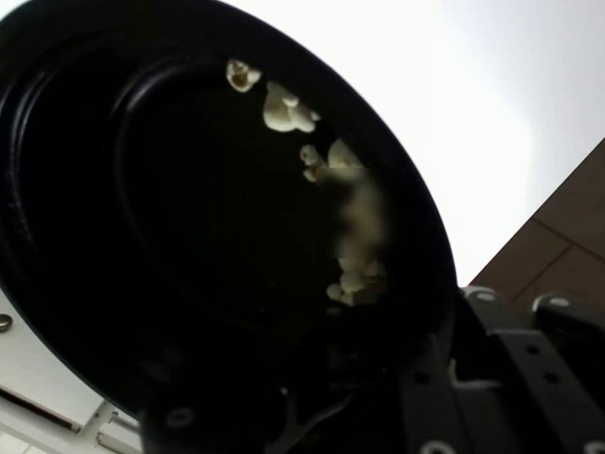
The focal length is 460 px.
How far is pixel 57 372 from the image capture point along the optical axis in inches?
30.01

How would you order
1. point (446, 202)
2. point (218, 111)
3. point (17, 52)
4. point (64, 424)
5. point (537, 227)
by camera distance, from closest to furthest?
point (17, 52)
point (218, 111)
point (446, 202)
point (64, 424)
point (537, 227)

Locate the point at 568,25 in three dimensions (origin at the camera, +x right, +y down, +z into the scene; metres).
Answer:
(0.234, -0.178, 0.400)

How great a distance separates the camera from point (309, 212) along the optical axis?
17.9 centimetres

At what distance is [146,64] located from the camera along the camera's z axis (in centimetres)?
16.7

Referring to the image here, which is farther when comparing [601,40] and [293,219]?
[601,40]

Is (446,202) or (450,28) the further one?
(446,202)

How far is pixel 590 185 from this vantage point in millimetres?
1159

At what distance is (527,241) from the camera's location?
4.143ft

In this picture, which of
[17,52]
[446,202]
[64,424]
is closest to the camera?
[17,52]

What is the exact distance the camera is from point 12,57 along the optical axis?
149 millimetres

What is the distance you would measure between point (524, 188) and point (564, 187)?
82.8 cm

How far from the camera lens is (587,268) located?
4.124ft

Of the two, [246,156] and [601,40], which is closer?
[246,156]

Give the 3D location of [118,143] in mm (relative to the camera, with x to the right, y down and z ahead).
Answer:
(-75, -34, 193)

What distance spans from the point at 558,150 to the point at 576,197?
33.90 inches

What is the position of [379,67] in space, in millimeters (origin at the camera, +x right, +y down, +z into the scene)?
(75, -156, 450)

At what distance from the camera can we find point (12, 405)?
2.415 feet

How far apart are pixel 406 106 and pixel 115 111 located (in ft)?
1.115

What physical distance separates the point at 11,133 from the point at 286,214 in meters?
0.103

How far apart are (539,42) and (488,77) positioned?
50 mm

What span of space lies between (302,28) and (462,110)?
17.6cm

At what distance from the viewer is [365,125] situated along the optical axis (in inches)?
4.47
